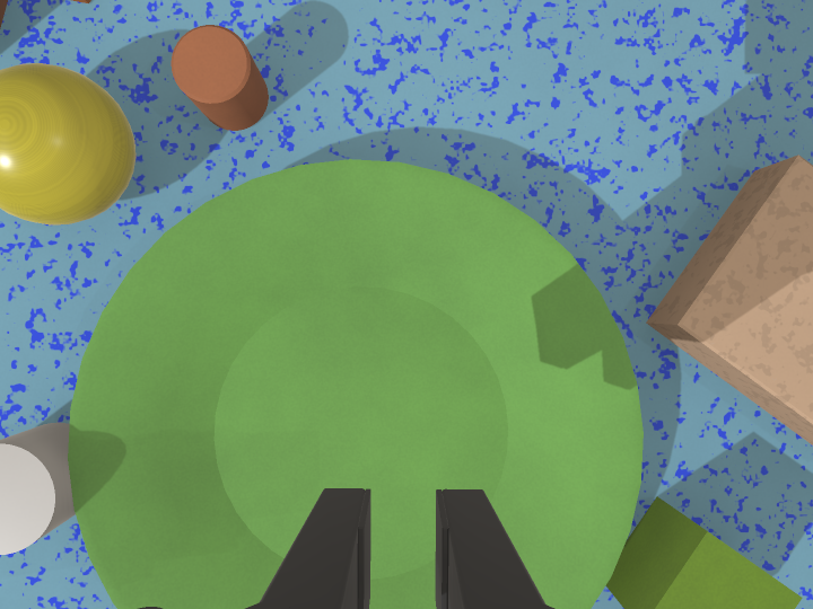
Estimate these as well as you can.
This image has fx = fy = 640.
You're trying to reach the cylinder at [220, 77]. Move left or right? Answer: left
How much approach distance remains between the fingertips and the ball? Report lengths in centimeters. Digits only. Answer: 3.2
Must the jaws be moved left so they line up with the ball? True or false? Answer: true
